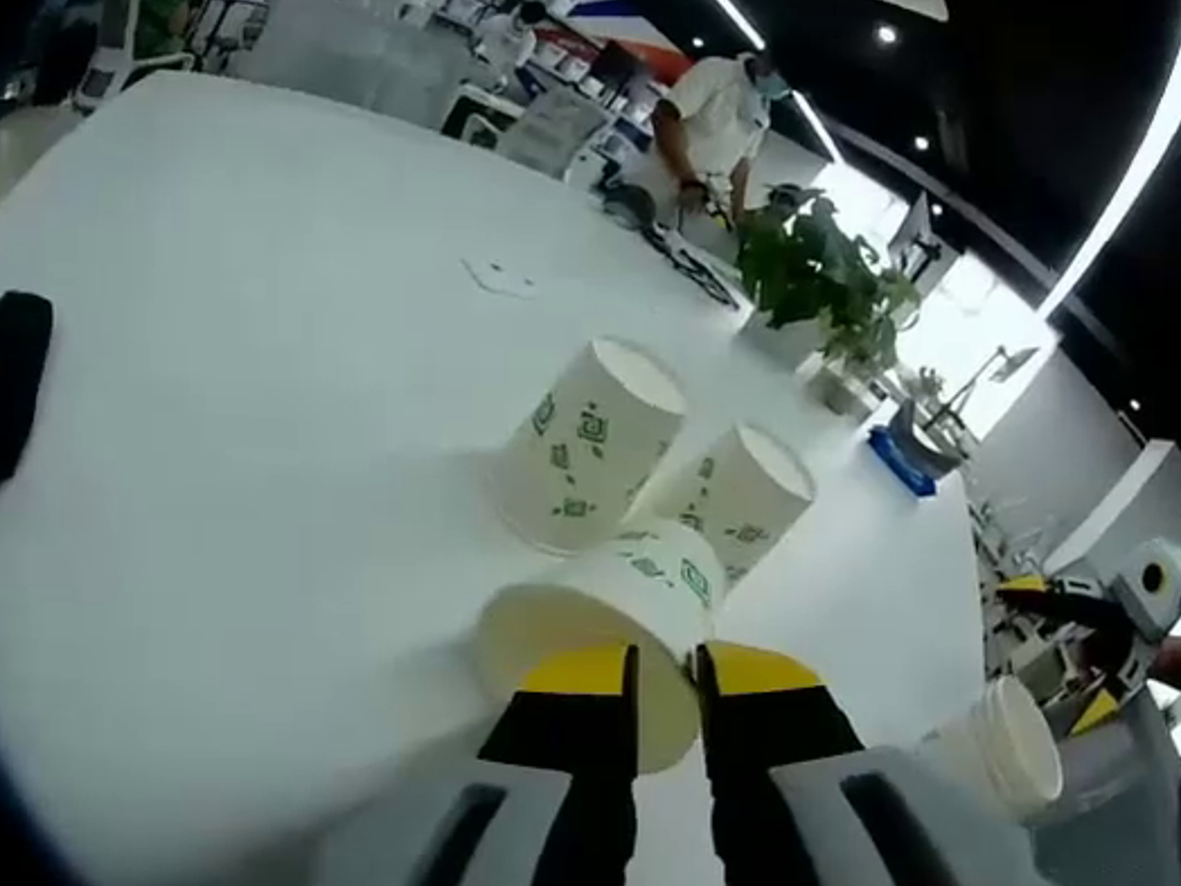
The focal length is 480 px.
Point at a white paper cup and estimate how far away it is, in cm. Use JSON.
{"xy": [740, 494], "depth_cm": 20.4}
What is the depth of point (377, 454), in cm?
18.2
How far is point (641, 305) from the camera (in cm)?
59.2
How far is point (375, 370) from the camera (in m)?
0.216
